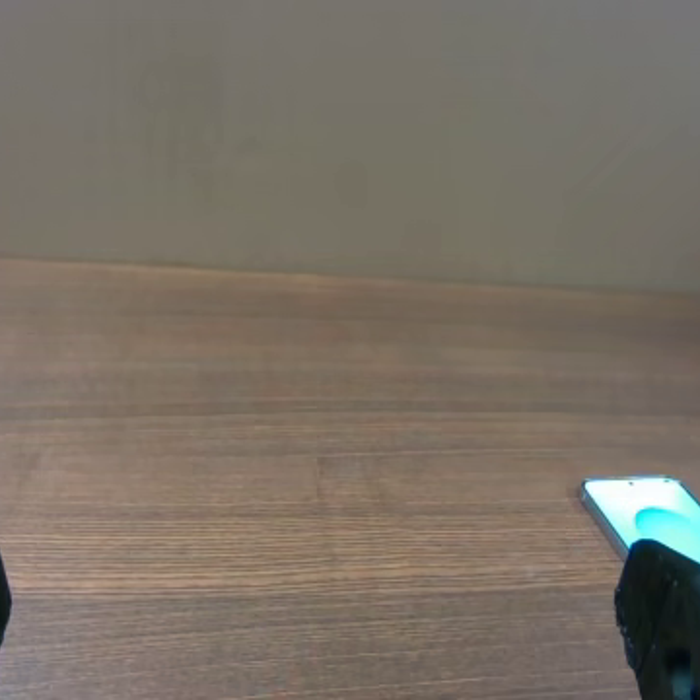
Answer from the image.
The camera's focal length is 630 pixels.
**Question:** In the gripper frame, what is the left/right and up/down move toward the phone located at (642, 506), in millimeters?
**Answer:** Right: 192mm, down: 174mm.

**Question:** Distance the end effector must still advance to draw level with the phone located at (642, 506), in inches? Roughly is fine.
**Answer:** Approx. 9in.

